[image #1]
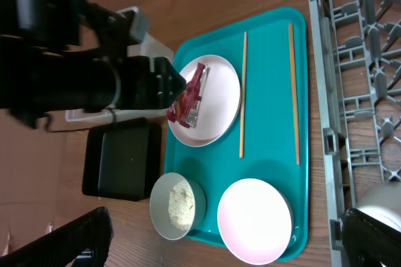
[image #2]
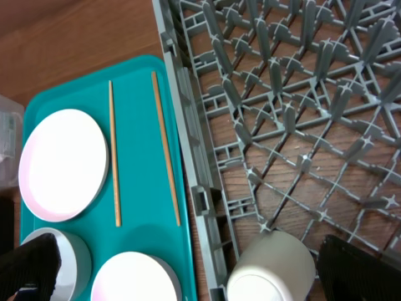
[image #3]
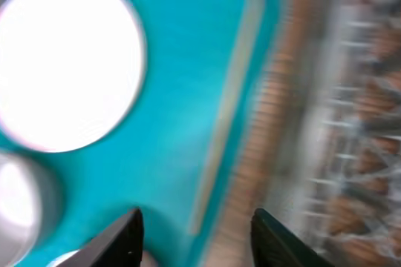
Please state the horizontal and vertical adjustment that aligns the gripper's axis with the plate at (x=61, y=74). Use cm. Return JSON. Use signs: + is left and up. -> {"left_cm": 15.3, "up_cm": 1.9}
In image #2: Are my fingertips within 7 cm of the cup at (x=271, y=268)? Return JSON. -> {"estimate": false}
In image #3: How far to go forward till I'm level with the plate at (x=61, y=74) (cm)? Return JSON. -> {"estimate_cm": 19.9}
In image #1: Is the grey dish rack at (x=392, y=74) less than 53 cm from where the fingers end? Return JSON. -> {"estimate": true}
